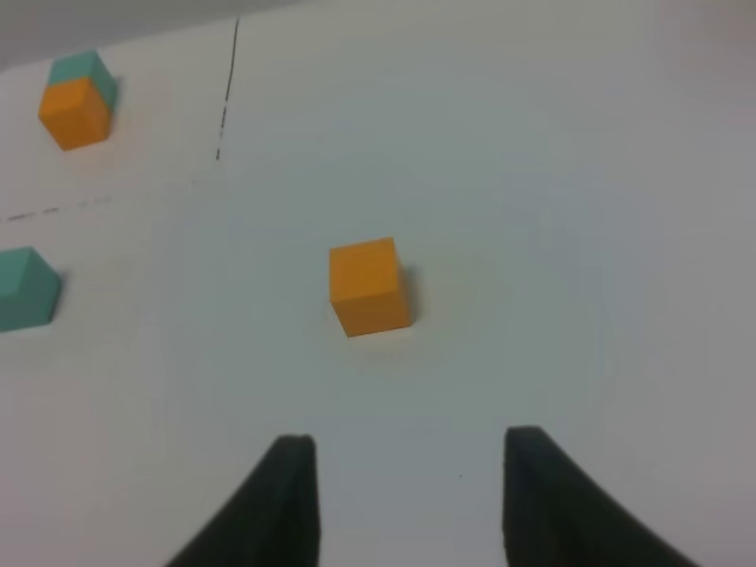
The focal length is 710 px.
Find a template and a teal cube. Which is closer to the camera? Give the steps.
Template: pixel (78, 99), depth ≈ 59.8 cm
Teal cube: pixel (24, 287), depth ≈ 48.6 cm
Depths: 48.6 < 59.8
Answer: teal cube
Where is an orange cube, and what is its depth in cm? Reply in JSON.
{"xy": [369, 287], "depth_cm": 40.9}
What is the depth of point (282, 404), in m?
0.42
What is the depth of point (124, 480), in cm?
41.4
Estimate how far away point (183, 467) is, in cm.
41.1
